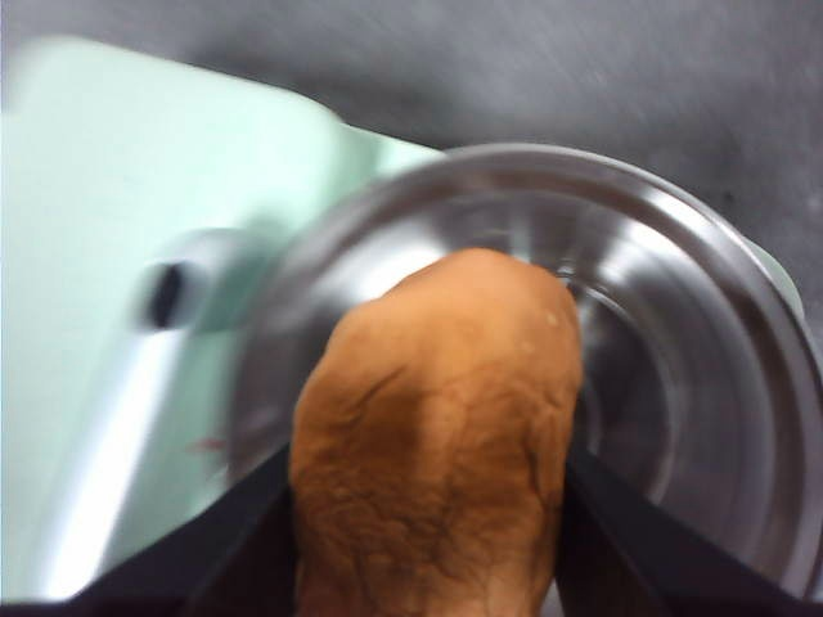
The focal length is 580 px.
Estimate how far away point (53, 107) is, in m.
0.246
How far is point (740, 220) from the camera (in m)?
0.269
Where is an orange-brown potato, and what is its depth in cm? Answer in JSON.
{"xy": [432, 418], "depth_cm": 8.1}
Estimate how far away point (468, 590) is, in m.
0.080
